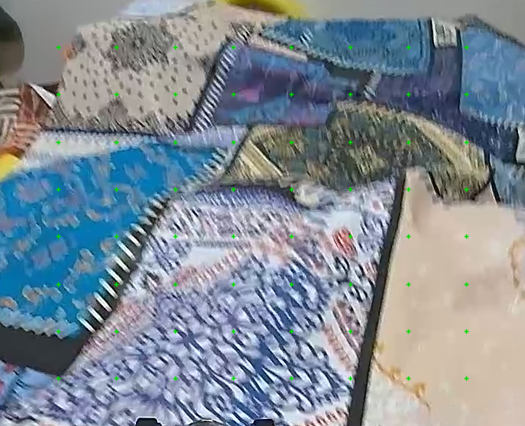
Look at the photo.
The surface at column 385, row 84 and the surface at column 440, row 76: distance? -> Approx. 8.4 centimetres.
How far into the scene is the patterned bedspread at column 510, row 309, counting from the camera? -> Approx. 25.2 centimetres.
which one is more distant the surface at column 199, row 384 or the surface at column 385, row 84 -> The surface at column 385, row 84.
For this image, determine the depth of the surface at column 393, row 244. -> Approx. 26.6 centimetres.
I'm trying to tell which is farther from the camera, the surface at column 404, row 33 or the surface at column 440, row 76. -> The surface at column 404, row 33.
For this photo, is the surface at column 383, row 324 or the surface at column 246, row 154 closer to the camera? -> The surface at column 383, row 324.
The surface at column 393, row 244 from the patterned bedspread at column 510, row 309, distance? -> Approx. 8.1 centimetres.
